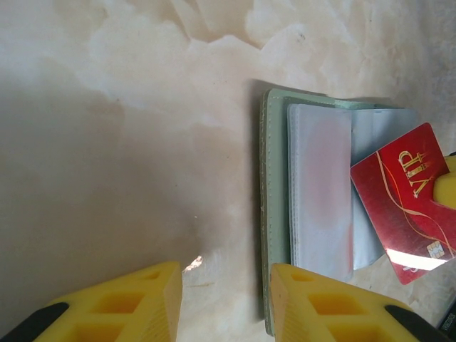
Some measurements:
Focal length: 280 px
the red card marked VIP near (406,203) distance along gripper axis - 0.068 m
